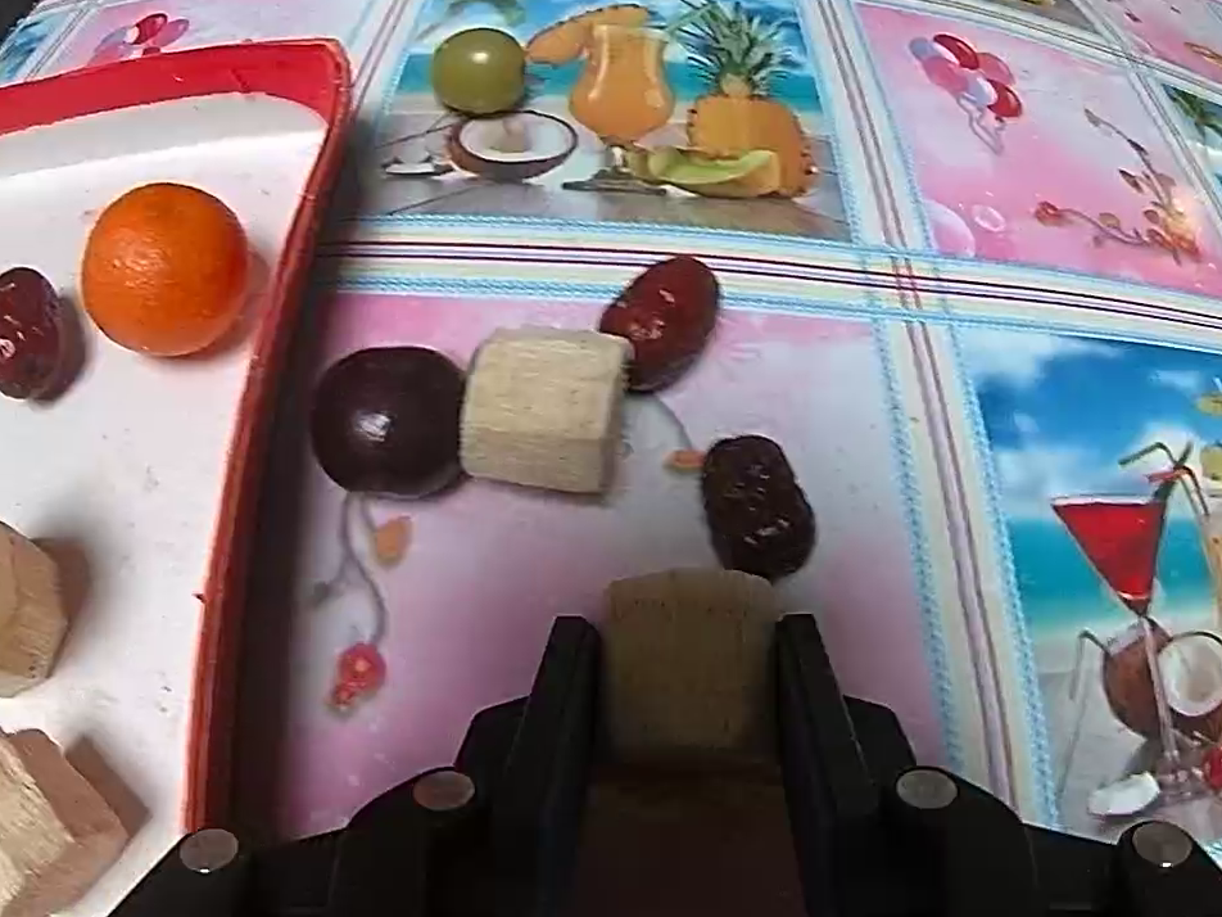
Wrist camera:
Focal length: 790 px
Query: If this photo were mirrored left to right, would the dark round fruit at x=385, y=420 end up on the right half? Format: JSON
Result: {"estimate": "yes"}
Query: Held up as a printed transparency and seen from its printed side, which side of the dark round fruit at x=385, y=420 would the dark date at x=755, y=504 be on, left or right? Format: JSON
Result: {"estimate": "right"}
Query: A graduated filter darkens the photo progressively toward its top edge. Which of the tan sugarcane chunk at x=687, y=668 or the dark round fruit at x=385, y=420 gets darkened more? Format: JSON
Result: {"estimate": "the dark round fruit"}
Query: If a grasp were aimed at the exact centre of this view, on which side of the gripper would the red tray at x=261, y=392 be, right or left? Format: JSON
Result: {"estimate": "left"}
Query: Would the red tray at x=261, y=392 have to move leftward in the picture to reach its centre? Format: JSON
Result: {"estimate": "no"}
